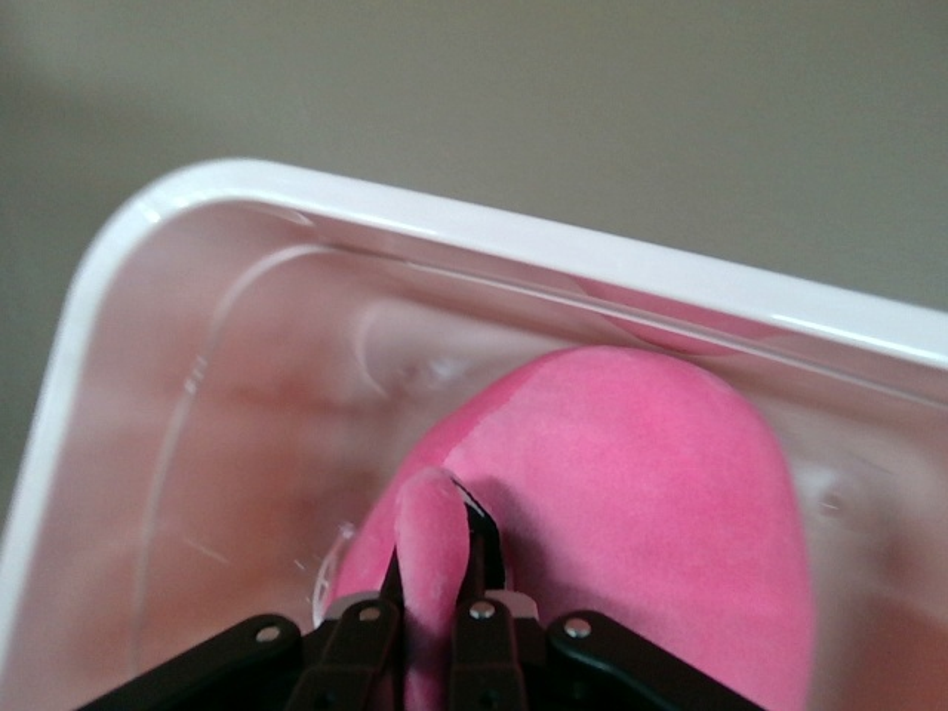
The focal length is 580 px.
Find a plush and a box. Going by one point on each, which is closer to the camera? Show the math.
Plush: at (633, 482), depth ≈ 18.0 cm
Box: at (271, 326), depth ≈ 23.1 cm
Depths: 18.0 < 23.1
Closer to the camera: plush
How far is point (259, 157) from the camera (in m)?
0.322
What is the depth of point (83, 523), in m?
0.184
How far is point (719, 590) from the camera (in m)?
0.168
